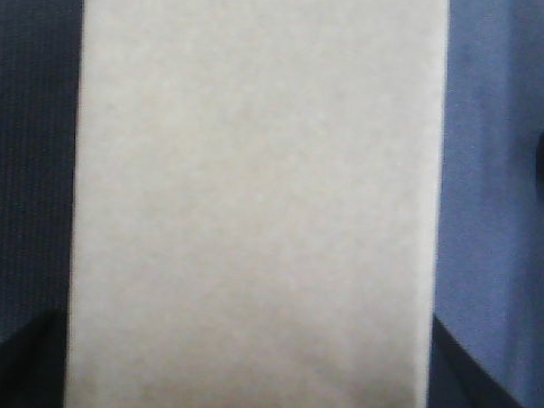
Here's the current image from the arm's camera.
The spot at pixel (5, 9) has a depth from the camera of 6.6 in.
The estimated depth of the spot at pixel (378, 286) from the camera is 3.0 in.
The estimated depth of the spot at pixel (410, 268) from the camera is 3.0 in.
